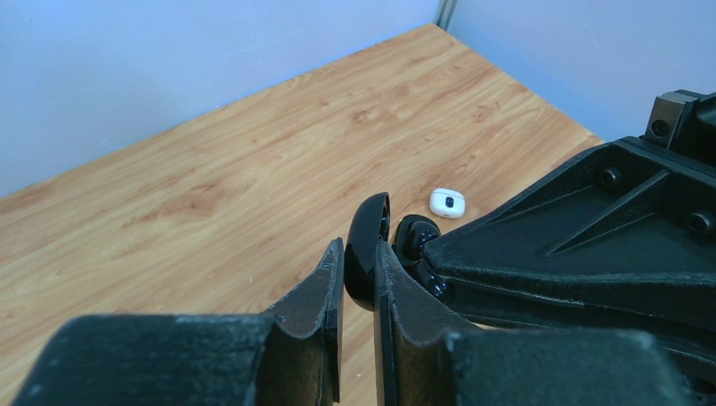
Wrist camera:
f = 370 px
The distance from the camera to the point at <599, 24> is 26.1 inches.
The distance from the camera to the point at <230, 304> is 17.3 inches.
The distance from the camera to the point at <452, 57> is 31.5 inches.
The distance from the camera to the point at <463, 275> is 4.6 inches.
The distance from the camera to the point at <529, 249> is 4.6 inches.
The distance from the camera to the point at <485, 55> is 33.7 inches.
